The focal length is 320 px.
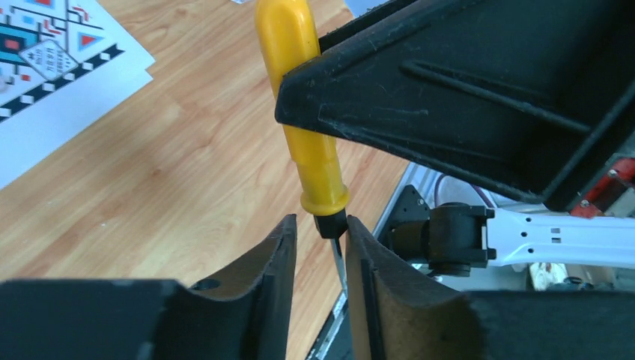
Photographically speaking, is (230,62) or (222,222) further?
(230,62)

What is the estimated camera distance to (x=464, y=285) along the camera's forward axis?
1.951 ft

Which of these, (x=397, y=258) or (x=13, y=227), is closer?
(x=397, y=258)

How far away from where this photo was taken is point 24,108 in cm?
25.6

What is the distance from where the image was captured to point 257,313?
0.190 ft

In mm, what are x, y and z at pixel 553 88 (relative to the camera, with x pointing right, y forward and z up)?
(61, 85, 25)

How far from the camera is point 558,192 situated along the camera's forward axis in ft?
0.292

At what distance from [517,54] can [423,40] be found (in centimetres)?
2.4

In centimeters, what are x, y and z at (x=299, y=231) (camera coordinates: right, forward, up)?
(-2.9, 40.1, -6.0)

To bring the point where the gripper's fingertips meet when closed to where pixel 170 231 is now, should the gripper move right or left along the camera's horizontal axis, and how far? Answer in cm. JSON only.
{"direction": "left", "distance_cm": 14.5}

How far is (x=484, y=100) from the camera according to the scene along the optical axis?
87 mm

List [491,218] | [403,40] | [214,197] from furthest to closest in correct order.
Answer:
[491,218], [214,197], [403,40]

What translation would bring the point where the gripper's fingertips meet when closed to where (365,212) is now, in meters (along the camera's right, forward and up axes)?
(0.064, 0.328, -0.026)

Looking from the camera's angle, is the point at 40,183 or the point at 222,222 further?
the point at 222,222

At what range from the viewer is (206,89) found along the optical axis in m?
0.356

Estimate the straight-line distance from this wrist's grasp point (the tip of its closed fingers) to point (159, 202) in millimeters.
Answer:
221

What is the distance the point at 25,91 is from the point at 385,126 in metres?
0.311

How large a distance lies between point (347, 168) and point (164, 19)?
28.4 cm

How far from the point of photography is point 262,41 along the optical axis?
8.8cm

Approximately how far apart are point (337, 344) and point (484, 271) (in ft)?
1.291

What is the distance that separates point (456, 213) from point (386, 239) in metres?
0.121

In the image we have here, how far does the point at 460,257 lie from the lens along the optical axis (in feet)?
1.224

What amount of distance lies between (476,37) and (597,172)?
0.153ft

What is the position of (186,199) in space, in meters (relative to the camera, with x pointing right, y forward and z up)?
(-0.138, 0.323, -0.017)

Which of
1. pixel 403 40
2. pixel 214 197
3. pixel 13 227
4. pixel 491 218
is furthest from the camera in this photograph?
pixel 491 218

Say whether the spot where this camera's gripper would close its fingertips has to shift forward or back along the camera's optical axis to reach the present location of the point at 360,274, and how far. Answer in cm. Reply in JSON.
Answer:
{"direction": "back", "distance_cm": 6.2}

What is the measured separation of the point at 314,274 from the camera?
0.404 meters
